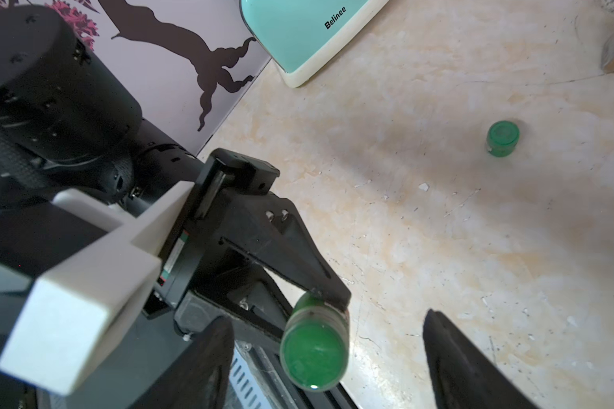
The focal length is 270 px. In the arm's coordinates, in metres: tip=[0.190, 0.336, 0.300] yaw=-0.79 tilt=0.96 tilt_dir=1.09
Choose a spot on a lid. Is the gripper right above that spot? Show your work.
Lid: pixel (313, 348)
Spot straight below the gripper: (418, 315)
Error right in the picture ≈ -0.019 m
Error up in the picture ≈ -0.009 m
Picture right, in the arm's axes = (cos(yaw), sin(yaw)) = (cos(-0.79), sin(-0.79)) = (0.704, -0.710)
Picture up, in the arm's axes = (-sin(yaw), cos(yaw)) = (0.710, 0.704)
Move = error right × picture right + error up × picture up = -0.019 × (0.704, -0.710) + (-0.009) × (0.710, 0.704) = (-0.020, 0.007) m
New position = tip + move = (0.190, 0.336) + (-0.020, 0.007) = (0.170, 0.343) m
Length of the move = √((-0.020)² + 0.007²) = 0.021 m
Lined up (within 0.02 m)? 0.021 ≥ 0.02, so no
